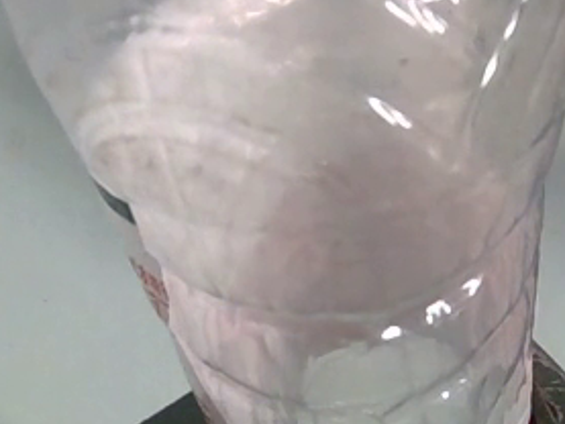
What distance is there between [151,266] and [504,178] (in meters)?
0.04

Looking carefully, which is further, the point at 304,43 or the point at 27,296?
the point at 27,296

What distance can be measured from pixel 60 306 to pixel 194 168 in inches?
11.24

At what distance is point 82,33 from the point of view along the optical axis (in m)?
0.07

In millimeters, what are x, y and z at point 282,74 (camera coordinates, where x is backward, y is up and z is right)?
(-68, 11, 0)

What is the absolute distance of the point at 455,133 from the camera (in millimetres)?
70

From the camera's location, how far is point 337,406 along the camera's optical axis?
0.258 ft

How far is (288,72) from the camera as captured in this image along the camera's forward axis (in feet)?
0.22

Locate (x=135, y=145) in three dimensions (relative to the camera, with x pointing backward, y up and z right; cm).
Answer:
(-7.3, 0.6, -1.3)

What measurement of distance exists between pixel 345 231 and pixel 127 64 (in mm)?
24

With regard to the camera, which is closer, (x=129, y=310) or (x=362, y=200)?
(x=362, y=200)

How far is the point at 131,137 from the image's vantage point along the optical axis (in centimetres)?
7.3

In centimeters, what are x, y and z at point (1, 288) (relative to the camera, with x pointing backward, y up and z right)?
(-34.2, -3.2, -11.2)

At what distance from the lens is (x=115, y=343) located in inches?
13.34

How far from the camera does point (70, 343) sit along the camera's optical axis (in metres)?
0.34

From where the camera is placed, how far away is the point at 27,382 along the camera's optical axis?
12.96 inches

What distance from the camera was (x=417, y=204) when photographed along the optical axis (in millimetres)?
71

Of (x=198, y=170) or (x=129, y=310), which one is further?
(x=129, y=310)

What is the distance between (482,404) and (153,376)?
0.27m

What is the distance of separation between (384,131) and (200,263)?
0.070 feet
